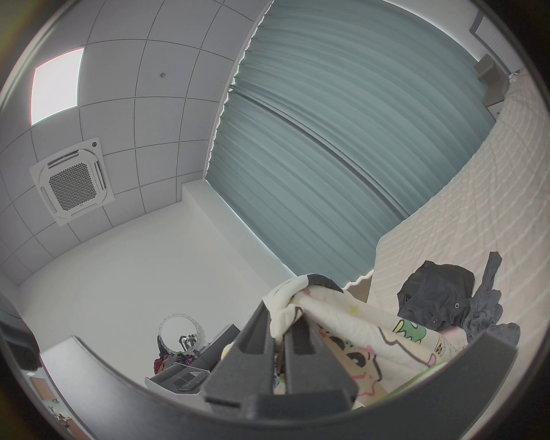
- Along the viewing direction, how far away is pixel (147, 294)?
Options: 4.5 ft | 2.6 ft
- 4.5 ft
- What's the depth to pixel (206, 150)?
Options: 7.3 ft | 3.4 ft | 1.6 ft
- 7.3 ft
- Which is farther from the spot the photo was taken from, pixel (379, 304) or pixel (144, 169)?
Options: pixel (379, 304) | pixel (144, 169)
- pixel (144, 169)
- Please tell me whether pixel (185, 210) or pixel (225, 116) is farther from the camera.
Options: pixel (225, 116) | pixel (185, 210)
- pixel (185, 210)
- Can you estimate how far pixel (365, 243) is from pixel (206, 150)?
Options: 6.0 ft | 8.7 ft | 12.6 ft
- 8.7 ft
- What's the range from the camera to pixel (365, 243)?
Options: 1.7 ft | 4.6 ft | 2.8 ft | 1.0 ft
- 4.6 ft
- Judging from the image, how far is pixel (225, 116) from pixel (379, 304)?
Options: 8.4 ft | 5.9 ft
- 8.4 ft
